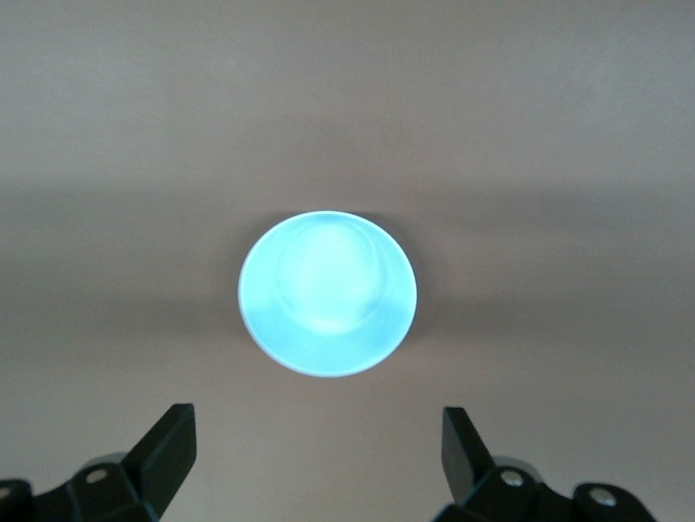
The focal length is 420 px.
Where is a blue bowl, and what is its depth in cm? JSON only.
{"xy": [327, 291], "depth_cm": 32.6}
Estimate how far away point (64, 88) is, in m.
0.288
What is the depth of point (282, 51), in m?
0.280
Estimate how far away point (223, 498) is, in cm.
38.1
